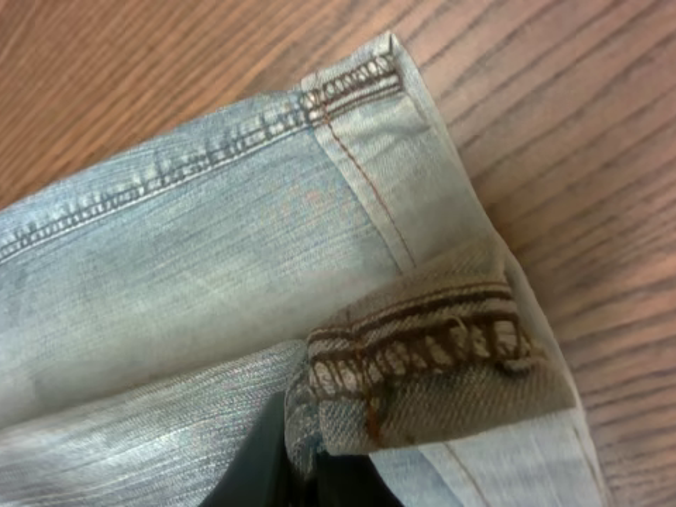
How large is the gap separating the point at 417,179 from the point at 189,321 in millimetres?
107

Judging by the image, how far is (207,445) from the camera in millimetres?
190

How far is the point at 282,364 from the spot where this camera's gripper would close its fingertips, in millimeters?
82

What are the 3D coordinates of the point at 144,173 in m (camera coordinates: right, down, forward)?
(-0.078, -0.032, 0.178)

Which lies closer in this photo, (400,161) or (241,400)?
(400,161)

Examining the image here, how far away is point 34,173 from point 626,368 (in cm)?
24.6

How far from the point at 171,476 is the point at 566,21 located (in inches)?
9.01

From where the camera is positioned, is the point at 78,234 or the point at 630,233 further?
the point at 78,234

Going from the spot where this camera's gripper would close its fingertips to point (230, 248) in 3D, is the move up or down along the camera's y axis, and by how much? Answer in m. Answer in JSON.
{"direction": "up", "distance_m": 0.036}

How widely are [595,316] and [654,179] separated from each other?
0.147ft

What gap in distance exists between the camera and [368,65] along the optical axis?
0.154 meters

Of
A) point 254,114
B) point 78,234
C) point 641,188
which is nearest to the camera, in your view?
point 641,188

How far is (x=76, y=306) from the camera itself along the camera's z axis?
19.9 cm

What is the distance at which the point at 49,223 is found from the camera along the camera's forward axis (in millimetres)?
193

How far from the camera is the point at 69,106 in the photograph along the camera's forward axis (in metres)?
0.186

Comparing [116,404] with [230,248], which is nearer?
[230,248]

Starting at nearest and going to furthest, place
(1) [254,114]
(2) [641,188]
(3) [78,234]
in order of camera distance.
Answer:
(2) [641,188] < (1) [254,114] < (3) [78,234]

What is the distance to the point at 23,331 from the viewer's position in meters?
0.210

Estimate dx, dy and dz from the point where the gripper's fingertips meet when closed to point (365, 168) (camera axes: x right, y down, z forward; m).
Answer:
(0.017, -0.064, 0.063)

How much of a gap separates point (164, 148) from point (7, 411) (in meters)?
0.168

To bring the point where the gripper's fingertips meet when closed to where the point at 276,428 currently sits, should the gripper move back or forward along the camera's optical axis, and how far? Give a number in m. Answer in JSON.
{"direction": "back", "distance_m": 0.019}

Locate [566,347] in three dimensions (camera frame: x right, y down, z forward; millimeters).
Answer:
(75, 31, 156)

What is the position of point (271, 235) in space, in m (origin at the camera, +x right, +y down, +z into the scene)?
(-0.025, -0.007, 0.169)

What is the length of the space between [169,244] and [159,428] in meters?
0.083

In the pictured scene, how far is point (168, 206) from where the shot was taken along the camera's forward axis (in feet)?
0.582

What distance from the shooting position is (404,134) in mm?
153

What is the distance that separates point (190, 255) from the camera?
179 millimetres
